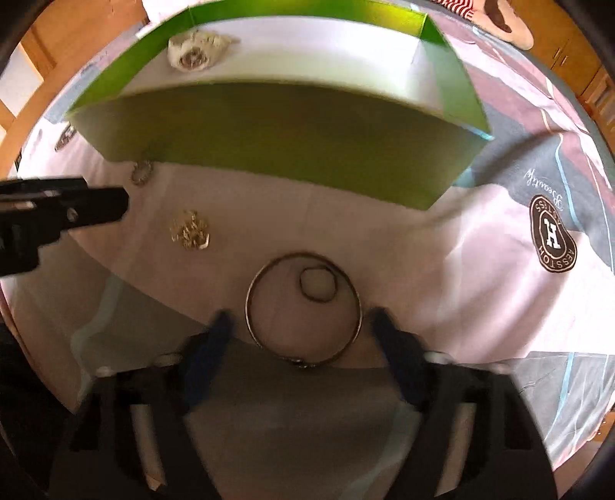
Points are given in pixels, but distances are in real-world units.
Please give distance of the spot at pixel (387, 382) from the spot at pixel (335, 163). Round it. Reply in plain English.
approx 12 centimetres
Quick check: how far is the spot at pixel (267, 101) from the spot at pixel (192, 239)? Round it. Reply in plain English.
Somewhere around 9 centimetres.
Checking: how far is the spot at pixel (402, 298) from the spot at pixel (181, 152)? Round it. Reply in plain English.
Estimated: 16 centimetres.
Find the depth of the spot at pixel (432, 114). Round it. Reply in plain English.
It's about 7 centimetres away.
Less than 30 centimetres between the lens and the spot at pixel (387, 382)? Yes or no?
yes
distance from camera to the spot at pixel (335, 163)? Round it. Reply in plain English.
That's 12 centimetres.
Guess how far the spot at pixel (267, 101) is from the lens. Round it. Reply in plain English.
About 8 centimetres.
